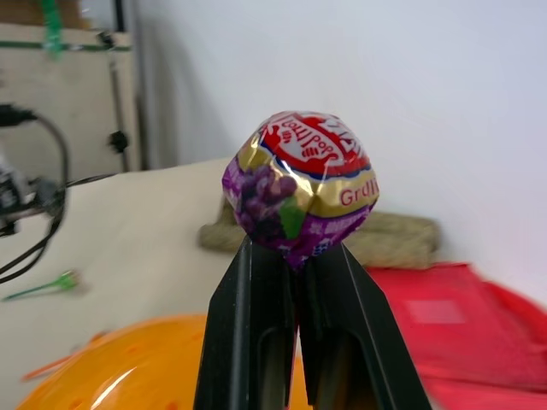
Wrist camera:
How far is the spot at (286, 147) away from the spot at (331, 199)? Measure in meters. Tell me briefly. Between the spot at (286, 147) and the spot at (331, 199), the distance is 0.013 meters.
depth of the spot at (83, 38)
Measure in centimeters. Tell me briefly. Seen from the camera, the spot at (83, 38) lies at a depth of 87.8 centimeters.
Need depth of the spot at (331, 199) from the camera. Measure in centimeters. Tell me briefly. The distance from the camera to the spot at (331, 199) is 6.0 centimeters.
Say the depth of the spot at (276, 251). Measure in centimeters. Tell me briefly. Looking through the camera, the spot at (276, 251) is about 6.6 centimeters away.
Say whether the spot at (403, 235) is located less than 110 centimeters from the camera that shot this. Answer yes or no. Yes
